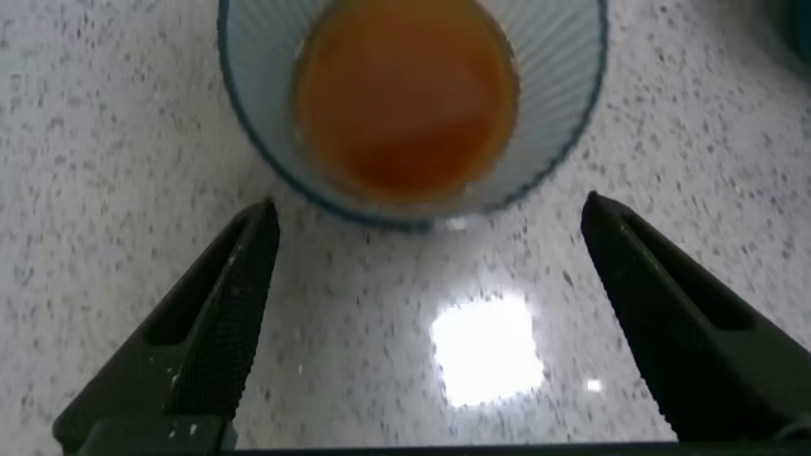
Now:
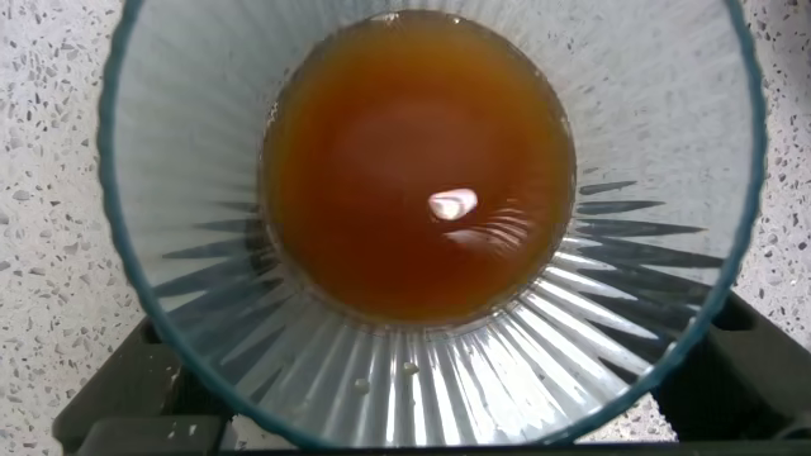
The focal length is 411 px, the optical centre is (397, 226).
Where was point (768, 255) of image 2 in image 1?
[685, 158]
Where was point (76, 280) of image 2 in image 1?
[121, 173]
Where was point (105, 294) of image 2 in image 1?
[145, 185]
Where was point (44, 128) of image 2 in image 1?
[93, 45]
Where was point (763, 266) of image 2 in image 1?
[681, 167]
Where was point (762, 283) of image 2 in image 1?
[679, 180]
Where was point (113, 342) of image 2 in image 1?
[152, 225]
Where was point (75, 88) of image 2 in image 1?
[118, 11]
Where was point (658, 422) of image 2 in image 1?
[596, 292]
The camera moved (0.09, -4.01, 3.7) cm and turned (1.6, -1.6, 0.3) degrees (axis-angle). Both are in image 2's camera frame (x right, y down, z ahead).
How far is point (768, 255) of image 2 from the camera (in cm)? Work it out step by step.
Match in image 1: (685, 158)
Lens distortion: small
Corrected for the turn = (685, 158) rotated by (-1.6, 1.6, -0.3) degrees = (701, 167)
Parallax in y = 167 - 255 = -88 px
Pixels from centre = 167 - 226 = -59 px
Depth = (focal length · move down - pixels from centre · move ahead) / parallax = (411 · (-4.01) - (-59) · 3.7) / (-88) = (-1648.11 - (-218.3)) / (-88) = -1429.81 / (-88) = 16.2 cm
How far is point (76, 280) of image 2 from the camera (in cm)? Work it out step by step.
Match in image 1: (121, 173)
Lens distortion: small
Corrected for the turn = (121, 173) rotated by (-1.6, 1.6, -0.3) degrees = (138, 187)
Parallax in y = 187 - 280 = -93 px
Pixels from centre = 187 - 226 = -39 px
Depth = (focal length · move down - pixels from centre · move ahead) / parallax = (411 · (-4.01) - (-39) · 3.7) / (-93) = (-1648.11 - (-144.3)) / (-93) = -1503.81 / (-93) = 16.2 cm
